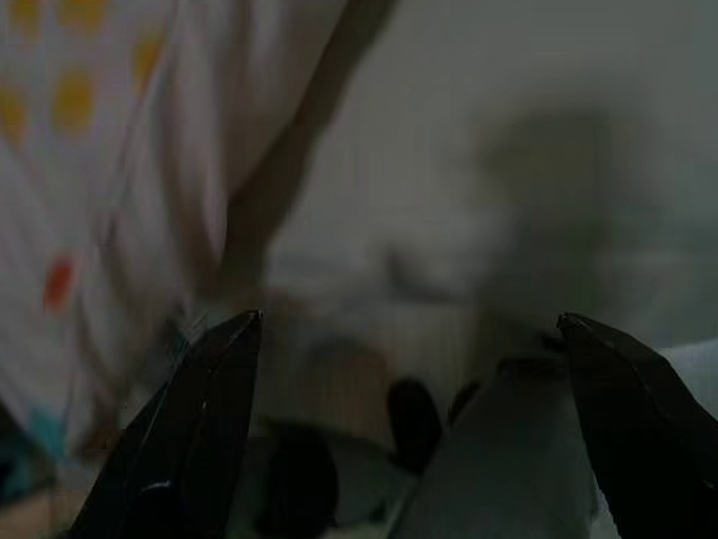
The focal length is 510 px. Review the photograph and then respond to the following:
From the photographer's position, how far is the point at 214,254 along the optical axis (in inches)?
8.57

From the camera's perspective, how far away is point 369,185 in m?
0.255

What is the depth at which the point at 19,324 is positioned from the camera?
0.603 ft

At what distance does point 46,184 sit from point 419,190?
15.3 centimetres

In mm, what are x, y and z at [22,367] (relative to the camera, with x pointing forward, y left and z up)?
(191, 124, -36)

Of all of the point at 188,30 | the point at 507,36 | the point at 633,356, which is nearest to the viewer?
the point at 633,356

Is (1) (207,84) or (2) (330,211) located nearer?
(1) (207,84)

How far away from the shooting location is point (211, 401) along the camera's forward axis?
0.270 ft

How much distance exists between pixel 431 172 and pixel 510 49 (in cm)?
6.3

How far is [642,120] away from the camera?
203mm

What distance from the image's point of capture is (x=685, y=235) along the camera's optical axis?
223mm

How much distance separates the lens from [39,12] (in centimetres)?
16.3

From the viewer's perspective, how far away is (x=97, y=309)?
18.6 cm

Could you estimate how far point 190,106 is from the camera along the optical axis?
0.170 m

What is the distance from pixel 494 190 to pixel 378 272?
78 mm

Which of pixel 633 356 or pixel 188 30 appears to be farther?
pixel 188 30

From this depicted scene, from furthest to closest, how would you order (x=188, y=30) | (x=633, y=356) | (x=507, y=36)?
(x=507, y=36), (x=188, y=30), (x=633, y=356)

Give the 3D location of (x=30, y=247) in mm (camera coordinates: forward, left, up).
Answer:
(177, 112, 8)

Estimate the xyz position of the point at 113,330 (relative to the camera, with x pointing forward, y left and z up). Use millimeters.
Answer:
(193, 92, -23)

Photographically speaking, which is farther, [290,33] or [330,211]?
[330,211]

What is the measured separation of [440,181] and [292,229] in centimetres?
8.4

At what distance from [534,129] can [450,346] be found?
513 millimetres

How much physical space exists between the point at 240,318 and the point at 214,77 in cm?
10.1
